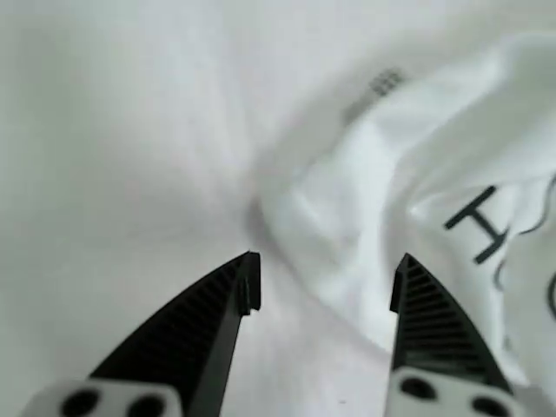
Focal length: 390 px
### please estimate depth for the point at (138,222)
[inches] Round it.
6

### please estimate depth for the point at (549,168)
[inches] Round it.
6

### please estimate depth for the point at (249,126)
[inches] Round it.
6

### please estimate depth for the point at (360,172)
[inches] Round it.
6

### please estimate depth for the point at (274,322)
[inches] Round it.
7

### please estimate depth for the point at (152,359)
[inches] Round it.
3

